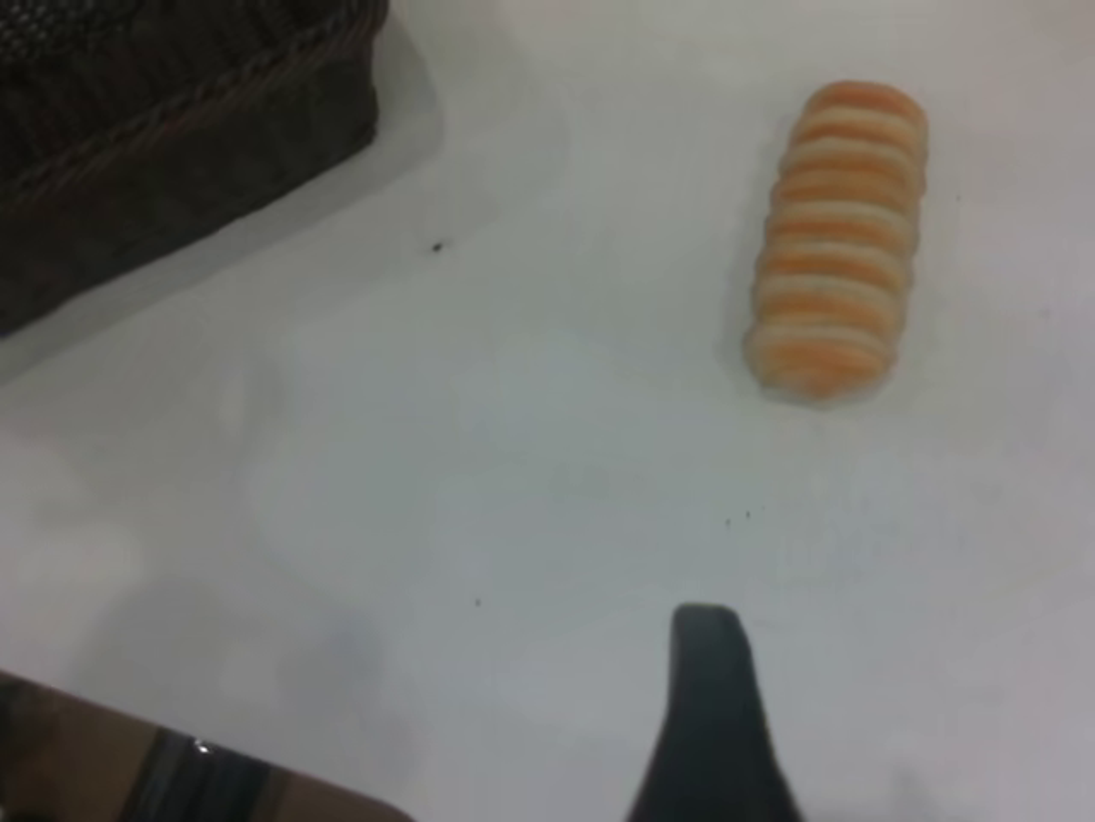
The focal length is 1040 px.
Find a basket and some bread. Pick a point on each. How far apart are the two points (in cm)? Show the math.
Basket: at (158, 119), depth ~ 42.6 cm
Bread: at (834, 266), depth ~ 42.6 cm
Difference in the image plane ~ 28.1 cm
Depth difference = 42.6 - 42.6 = 0.0 cm
Total distance = sqrt(difference in the image plane**2 + depth difference**2) = sqrt(28.1**2 + 0.0**2) = 28.1 cm
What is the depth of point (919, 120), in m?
0.45
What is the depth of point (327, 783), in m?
0.43
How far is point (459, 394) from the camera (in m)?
0.48
